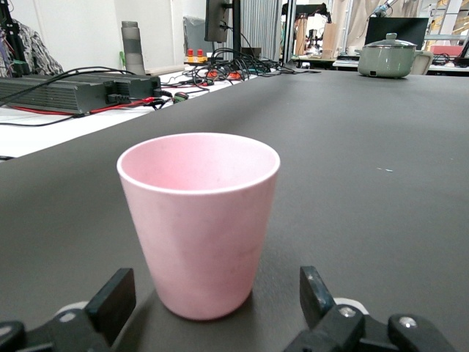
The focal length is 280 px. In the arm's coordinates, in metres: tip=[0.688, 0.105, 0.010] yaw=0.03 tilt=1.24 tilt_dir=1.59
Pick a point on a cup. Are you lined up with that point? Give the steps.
Cup: at (200, 221)
Spot straight below the gripper: (219, 295)
Offset right in the image ≈ -0.004 m
Offset up in the image ≈ -0.029 m (as if seen from straight overhead; perspective puts the point's pixel above the landing spot)
Image right, in the arm's axes = (cos(yaw), sin(yaw)) = (cos(0.03), sin(0.03)) = (1.000, 0.030)
Image up, in the arm's axes = (-sin(yaw), cos(yaw)) = (-0.030, 1.000)
Move = offset right × image right + offset up × image up = -0.004 × (1.000, 0.030) + (-0.029) × (-0.030, 1.000) = (-0.003, -0.029) m
New position = tip + move = (0.688, 0.105) + (-0.003, -0.029) = (0.685, 0.076) m
Distance to move = √((-0.003)² + (-0.029)²) = 0.029 m
Lined up (within 0.02 m)? 0.029 ≥ 0.02, so no
